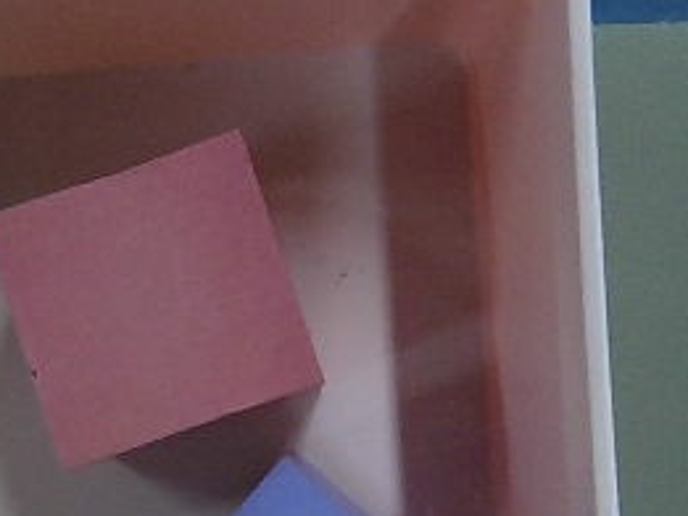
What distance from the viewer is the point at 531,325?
281mm

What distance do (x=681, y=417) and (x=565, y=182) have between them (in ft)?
0.379

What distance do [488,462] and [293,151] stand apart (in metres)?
0.100

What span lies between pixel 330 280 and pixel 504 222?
52 mm

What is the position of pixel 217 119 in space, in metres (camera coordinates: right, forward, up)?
(-0.035, 0.339, 0.038)

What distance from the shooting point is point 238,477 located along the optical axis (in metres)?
0.328

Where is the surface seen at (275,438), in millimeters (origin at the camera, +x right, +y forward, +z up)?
(-19, 329, -49)

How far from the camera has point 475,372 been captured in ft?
1.089

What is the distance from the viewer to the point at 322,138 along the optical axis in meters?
0.339

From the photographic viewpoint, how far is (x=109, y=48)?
329mm

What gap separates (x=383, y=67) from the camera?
0.341 m

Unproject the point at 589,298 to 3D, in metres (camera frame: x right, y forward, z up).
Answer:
(0.046, 0.233, -0.008)

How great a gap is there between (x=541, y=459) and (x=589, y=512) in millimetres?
42

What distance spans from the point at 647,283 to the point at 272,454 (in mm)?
112

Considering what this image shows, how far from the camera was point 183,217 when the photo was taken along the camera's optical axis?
0.276 m

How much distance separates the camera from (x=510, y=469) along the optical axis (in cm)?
31.4

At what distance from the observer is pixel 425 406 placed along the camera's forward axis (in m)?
0.331

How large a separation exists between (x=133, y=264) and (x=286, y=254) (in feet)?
0.226
